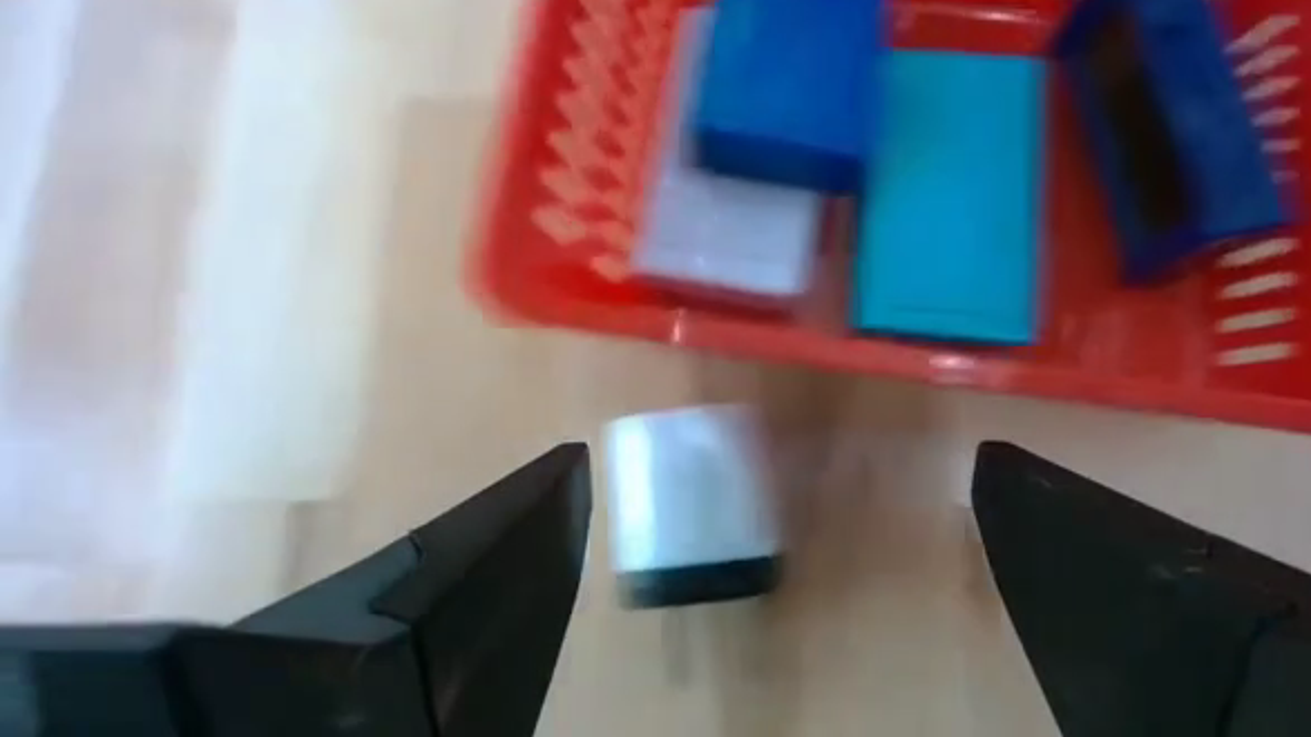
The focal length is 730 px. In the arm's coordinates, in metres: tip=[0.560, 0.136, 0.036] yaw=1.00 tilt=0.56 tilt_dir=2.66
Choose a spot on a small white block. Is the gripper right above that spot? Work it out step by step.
Small white block: pixel (684, 508)
Going straight down, the gripper lands at: (781, 477)
Offset right in the picture ≈ -0.017 m
Offset up in the picture ≈ -0.006 m
Picture right, in the arm's axes = (cos(yaw), sin(yaw)) = (cos(1.00), sin(1.00)) = (0.540, 0.841)
Picture up, in the arm's axes = (-sin(yaw), cos(yaw)) = (-0.841, 0.540)
Move = offset right × picture right + offset up × picture up = -0.017 × (0.540, 0.841) + (-0.006) × (-0.841, 0.540) = (-0.004, -0.018) m
New position = tip + move = (0.560, 0.136) + (-0.004, -0.018) = (0.556, 0.118) m
Length of the move = √((-0.004)² + (-0.018)²) = 0.018 m
Lined up (within 0.02 m)? 0.018 < 0.02, so yes
